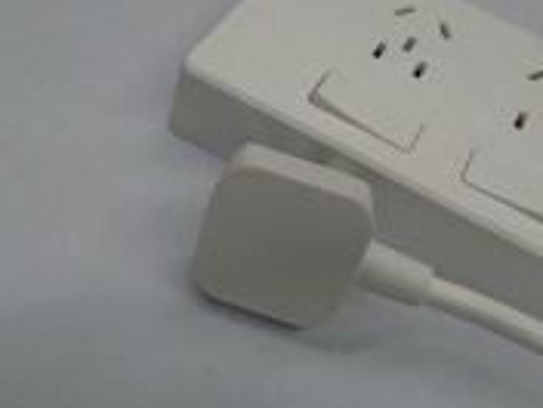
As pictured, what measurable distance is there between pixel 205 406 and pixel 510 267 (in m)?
0.084

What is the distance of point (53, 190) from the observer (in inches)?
6.84

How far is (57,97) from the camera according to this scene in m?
0.194

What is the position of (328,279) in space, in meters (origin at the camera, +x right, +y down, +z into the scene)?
(0.013, 0.017, 0.152)

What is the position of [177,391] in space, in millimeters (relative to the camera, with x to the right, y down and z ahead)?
(-21, 42, 148)

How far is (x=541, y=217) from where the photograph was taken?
17.0cm

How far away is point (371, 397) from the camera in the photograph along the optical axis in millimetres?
158

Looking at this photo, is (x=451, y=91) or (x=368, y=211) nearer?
(x=368, y=211)

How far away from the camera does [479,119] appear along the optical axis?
19.0 cm

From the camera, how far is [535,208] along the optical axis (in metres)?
0.171

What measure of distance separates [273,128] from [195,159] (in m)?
0.027

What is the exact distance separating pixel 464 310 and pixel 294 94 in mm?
70

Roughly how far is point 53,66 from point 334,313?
113 millimetres

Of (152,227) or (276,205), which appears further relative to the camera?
(152,227)

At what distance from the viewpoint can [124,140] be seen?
0.190 meters

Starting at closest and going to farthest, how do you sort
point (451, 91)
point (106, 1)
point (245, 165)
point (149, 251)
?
point (245, 165), point (149, 251), point (451, 91), point (106, 1)

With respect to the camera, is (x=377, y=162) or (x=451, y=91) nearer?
(x=377, y=162)

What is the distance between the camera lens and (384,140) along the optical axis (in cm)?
17.6

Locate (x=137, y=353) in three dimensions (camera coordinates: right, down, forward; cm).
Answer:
(-3.1, 3.5, 15.1)

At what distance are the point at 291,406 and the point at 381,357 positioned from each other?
0.028m

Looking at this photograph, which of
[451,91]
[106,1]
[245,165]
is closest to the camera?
[245,165]

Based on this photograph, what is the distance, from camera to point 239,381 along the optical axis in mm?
153

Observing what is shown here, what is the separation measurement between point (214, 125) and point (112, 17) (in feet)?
0.208
